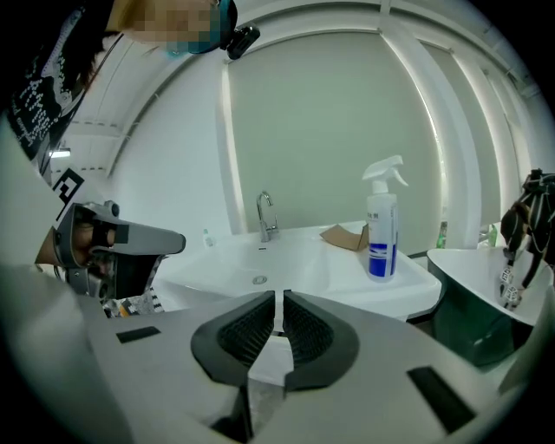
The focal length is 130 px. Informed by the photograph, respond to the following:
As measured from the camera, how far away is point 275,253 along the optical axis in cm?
56.6

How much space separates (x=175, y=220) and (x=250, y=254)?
0.92m

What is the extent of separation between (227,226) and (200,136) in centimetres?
72.0

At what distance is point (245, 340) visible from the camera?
0.211 ft

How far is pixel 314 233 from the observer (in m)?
0.64

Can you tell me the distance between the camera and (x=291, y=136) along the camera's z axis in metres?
0.77

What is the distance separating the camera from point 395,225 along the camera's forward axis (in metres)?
0.20

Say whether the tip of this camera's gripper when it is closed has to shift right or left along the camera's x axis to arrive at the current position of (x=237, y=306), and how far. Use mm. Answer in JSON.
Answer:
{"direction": "left", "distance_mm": 20}

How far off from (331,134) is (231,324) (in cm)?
98.5

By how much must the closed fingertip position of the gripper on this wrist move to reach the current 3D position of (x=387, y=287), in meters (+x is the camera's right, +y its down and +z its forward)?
(0.217, 0.064, 0.086)

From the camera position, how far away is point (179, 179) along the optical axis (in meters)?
0.91

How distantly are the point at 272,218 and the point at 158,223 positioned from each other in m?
1.31

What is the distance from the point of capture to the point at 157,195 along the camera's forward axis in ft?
3.51

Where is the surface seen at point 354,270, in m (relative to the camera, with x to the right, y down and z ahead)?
(0.204, 0.116, 0.307)

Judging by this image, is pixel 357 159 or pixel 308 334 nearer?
pixel 308 334

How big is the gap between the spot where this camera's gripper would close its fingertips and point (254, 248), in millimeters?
567

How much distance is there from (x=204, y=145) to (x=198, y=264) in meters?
0.82

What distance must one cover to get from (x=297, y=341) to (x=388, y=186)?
27.7cm

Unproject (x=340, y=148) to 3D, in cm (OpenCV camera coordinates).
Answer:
(40.0, -49.4, 70.8)

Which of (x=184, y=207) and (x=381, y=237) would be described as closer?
(x=381, y=237)

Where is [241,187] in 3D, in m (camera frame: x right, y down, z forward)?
(-0.273, -0.295, 0.948)

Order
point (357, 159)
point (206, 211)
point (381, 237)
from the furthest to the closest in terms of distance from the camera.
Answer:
point (206, 211), point (357, 159), point (381, 237)

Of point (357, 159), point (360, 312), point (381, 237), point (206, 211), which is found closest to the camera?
point (360, 312)

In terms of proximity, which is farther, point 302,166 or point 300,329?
point 302,166

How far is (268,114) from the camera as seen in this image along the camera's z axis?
0.78 meters

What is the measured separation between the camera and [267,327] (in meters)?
0.09

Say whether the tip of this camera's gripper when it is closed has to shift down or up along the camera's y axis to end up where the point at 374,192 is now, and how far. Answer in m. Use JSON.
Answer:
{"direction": "up", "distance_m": 0.120}
